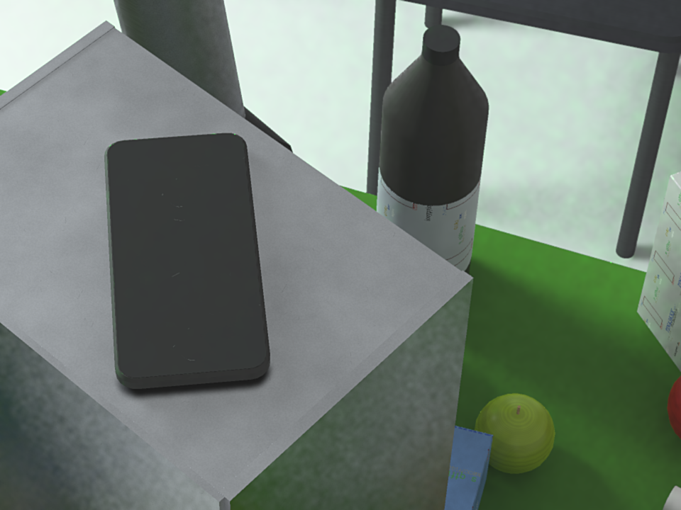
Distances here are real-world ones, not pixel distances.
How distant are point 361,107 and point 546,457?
1.420 m

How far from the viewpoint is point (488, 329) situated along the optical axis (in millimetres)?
1705

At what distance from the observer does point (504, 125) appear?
2931 millimetres

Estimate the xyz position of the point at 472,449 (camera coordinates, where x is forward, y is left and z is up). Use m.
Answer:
(1.543, -0.107, -0.159)

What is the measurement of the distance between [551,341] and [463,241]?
0.428ft

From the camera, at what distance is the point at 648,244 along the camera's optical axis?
2.793 m

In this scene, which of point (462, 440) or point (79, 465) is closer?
point (79, 465)

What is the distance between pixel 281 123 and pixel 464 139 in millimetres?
1408

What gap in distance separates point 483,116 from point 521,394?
241mm

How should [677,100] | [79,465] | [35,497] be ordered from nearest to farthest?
[79,465] < [35,497] < [677,100]

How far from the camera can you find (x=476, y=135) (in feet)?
5.063

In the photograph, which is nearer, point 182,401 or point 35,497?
point 182,401

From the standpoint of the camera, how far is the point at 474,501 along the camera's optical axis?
4.965 ft

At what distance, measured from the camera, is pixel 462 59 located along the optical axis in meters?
3.016

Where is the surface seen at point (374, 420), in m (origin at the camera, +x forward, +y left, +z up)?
(0.958, -0.017, -0.084)

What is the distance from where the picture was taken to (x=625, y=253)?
2766 mm

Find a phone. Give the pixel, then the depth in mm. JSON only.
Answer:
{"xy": [184, 262], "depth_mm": 946}

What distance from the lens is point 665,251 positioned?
1.625m
